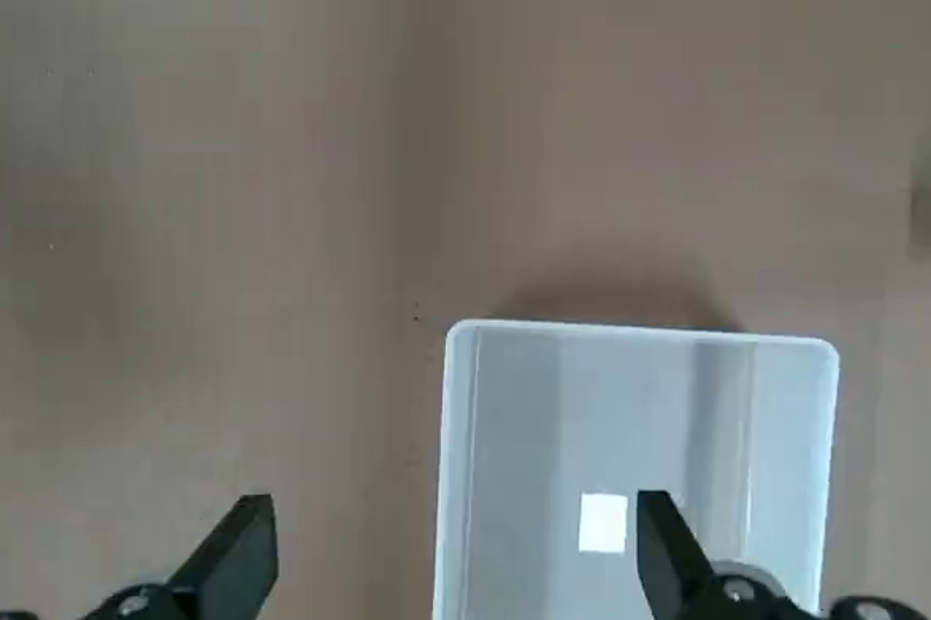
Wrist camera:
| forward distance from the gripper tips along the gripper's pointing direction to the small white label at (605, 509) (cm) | 30 |
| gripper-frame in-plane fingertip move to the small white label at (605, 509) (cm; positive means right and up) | (+9, -16) |
